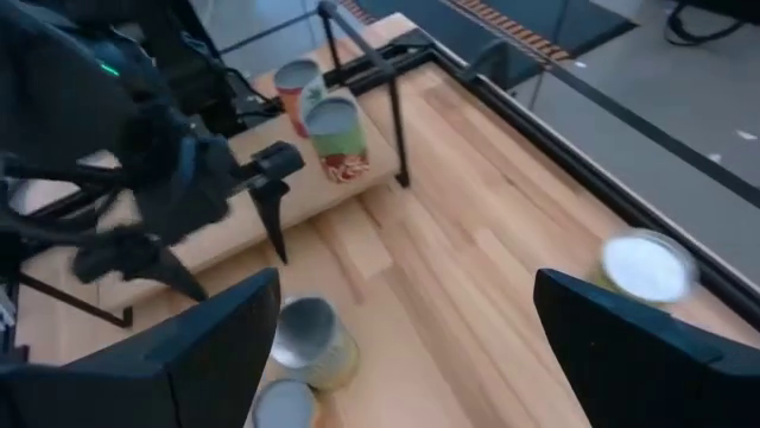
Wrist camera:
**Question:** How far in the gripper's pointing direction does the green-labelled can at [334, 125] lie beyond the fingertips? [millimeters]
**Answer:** The green-labelled can at [334, 125] is 344 millimeters ahead.

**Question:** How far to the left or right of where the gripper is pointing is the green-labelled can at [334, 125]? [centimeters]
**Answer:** Looks like 5.9 centimeters to the left.

